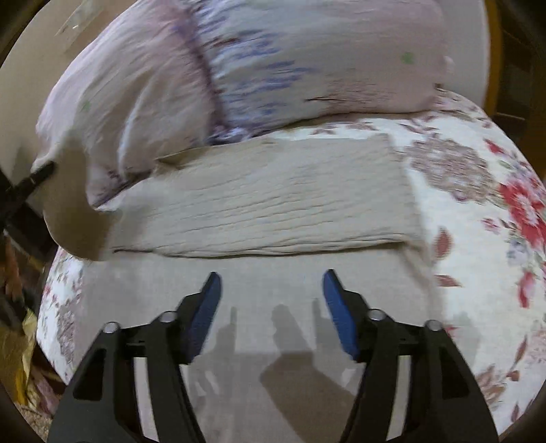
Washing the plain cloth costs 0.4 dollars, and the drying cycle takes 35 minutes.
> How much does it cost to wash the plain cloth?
0.4 dollars
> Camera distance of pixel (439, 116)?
0.220m
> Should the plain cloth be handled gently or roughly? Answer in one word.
Gently
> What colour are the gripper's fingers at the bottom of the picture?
Black
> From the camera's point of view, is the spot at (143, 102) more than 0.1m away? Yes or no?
Yes
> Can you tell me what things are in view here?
A plain greyish-beige cloth item, flower-patterned fabric and cushions, black gripper fingers, and a blurry dark shape at the left edge.
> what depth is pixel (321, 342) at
0.112m
